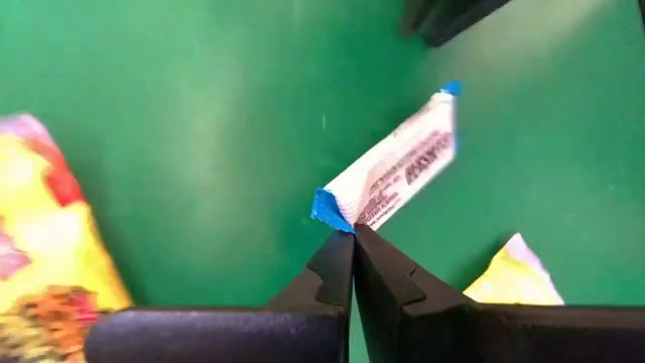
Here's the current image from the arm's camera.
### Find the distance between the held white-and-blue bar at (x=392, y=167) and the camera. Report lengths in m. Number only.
0.120

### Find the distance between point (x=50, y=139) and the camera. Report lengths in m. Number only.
0.086

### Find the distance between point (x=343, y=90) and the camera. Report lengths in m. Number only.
0.134

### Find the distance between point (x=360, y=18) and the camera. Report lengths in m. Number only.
0.145

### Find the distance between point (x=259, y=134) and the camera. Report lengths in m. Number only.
0.115

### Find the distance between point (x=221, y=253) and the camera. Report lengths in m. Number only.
0.102

